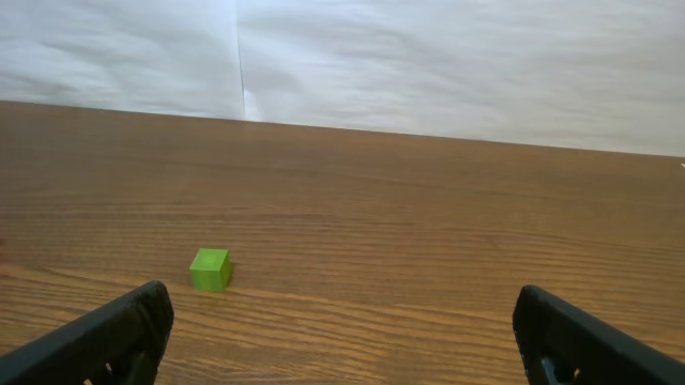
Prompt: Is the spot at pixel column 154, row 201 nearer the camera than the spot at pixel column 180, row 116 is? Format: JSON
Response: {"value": true}

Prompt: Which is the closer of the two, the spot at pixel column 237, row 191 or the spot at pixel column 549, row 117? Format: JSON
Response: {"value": "spot at pixel column 237, row 191"}

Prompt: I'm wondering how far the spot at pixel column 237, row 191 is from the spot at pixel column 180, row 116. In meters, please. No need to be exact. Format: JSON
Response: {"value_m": 0.30}

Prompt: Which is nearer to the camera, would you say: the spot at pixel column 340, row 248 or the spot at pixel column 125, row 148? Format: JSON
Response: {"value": "spot at pixel column 340, row 248"}

